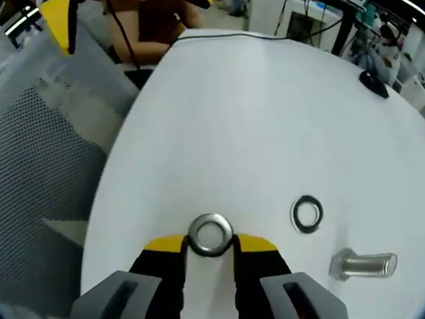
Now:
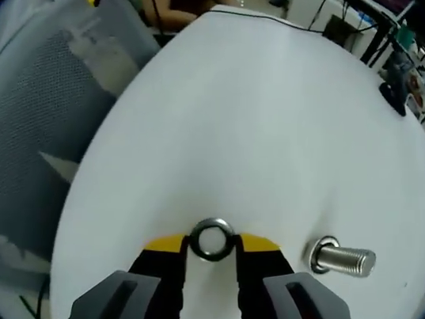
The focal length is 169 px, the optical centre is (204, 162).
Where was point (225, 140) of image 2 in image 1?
[232, 184]
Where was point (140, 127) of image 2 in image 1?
[139, 186]
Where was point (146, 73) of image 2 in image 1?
[130, 121]
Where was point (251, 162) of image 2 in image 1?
[263, 200]
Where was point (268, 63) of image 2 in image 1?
[253, 86]
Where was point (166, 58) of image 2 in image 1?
[147, 100]
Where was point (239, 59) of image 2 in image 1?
[223, 88]
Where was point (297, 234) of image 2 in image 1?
[320, 253]
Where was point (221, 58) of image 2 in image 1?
[204, 90]
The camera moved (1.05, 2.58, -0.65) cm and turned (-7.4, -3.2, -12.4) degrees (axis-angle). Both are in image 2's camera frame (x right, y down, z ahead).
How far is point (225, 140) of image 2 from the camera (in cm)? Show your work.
Same point in image 1: (232, 184)
Lens distortion: small
Without the rotation = (232, 184) rotated by (7.4, 3.2, 12.4) degrees = (238, 169)
Parallax in y = 169 - 140 = 29 px
Pixels from centre = 169 - 162 = 7 px
Depth = (focal length * move down - pixels from centre * move ahead) / parallax = (169 * 2.58 - 7 * (-0.65)) / 29 = (436.02 - (-4.55)) / 29 = 440.57 / 29 = 15.2 cm
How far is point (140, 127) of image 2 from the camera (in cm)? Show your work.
Same point in image 1: (139, 186)
Lens distortion: too large to triangulate
Depth by eye ~ 15.8 cm
